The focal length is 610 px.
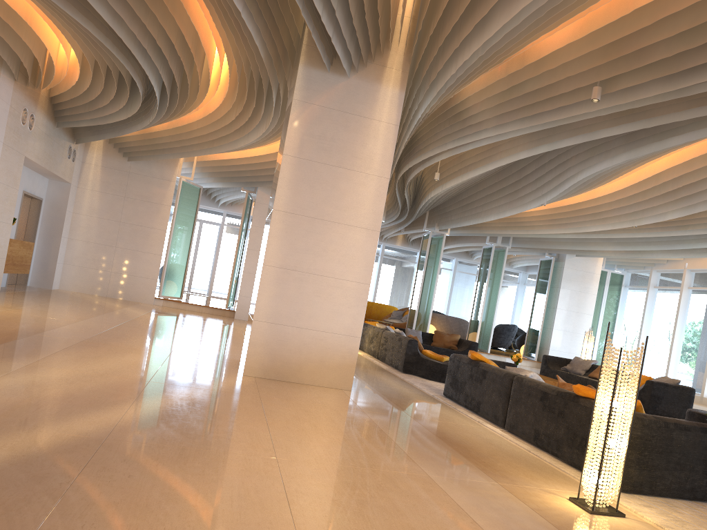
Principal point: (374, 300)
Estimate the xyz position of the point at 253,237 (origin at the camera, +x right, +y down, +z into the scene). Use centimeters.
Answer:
(-321, -167, 1615)

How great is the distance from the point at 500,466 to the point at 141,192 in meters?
13.7

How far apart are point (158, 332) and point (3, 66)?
494 cm

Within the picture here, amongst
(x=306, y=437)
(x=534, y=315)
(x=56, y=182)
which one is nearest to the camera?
(x=306, y=437)

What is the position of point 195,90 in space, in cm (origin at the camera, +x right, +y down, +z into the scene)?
(-308, -360, 1049)

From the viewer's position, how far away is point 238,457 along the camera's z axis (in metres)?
3.64

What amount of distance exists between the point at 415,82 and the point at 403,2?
174 cm

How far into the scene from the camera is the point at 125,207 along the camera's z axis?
15.7 metres

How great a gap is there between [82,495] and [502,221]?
47.6 ft

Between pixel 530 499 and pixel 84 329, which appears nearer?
pixel 530 499

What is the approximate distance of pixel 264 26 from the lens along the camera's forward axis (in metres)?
6.36

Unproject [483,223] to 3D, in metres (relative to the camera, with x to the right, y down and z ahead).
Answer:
(3.00, -2.12, 16.84)

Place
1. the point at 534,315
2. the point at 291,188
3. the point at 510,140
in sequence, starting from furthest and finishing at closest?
the point at 534,315 → the point at 510,140 → the point at 291,188

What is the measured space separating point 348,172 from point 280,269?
1354mm

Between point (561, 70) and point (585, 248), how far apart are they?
35.4ft

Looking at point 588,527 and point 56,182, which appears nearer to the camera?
point 588,527

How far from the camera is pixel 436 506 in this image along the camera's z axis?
338cm

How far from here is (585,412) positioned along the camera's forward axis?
4.91 meters

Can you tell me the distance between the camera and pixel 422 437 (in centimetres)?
517

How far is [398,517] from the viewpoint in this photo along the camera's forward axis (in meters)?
3.09

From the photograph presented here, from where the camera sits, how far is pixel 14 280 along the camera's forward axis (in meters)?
14.2

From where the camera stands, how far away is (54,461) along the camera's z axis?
3009 millimetres

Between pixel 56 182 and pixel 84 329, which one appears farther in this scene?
pixel 56 182
